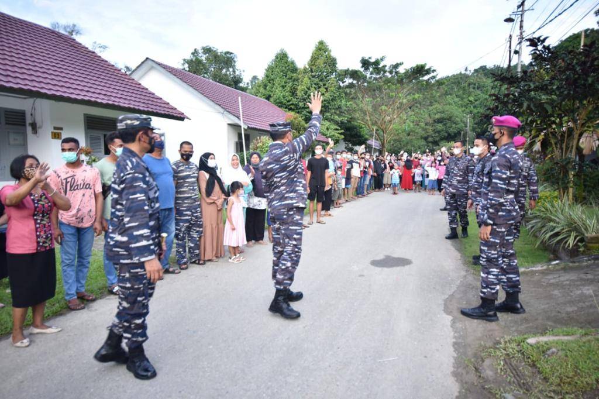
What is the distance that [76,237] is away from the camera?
15.4 ft

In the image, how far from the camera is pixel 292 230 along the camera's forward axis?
444cm

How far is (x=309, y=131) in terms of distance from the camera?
14.1 ft

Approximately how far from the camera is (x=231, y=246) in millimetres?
6773

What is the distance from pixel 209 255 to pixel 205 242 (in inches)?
9.6

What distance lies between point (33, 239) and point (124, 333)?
4.70 feet

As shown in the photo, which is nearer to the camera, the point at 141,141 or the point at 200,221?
the point at 141,141

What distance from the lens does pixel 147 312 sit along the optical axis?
321cm

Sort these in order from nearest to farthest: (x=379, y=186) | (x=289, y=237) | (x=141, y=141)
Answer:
(x=141, y=141) < (x=289, y=237) < (x=379, y=186)

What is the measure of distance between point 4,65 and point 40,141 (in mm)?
1820

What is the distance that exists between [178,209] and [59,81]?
20.7 feet

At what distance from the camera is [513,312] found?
444 centimetres

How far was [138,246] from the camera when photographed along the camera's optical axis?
298 centimetres

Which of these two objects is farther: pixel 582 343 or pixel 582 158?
pixel 582 158

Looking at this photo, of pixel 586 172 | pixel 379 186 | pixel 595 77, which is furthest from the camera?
pixel 379 186

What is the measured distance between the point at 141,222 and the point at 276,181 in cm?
179

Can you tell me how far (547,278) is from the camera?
5.41 m

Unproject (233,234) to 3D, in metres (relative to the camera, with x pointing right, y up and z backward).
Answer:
(-1.16, -0.62, -6.76)

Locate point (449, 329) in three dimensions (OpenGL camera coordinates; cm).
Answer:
(159, -138, -412)

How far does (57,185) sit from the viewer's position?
4.52m

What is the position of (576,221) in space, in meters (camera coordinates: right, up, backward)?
(4.55, -0.36, -6.36)

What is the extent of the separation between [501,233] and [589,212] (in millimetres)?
3806

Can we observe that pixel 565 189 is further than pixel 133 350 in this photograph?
Yes
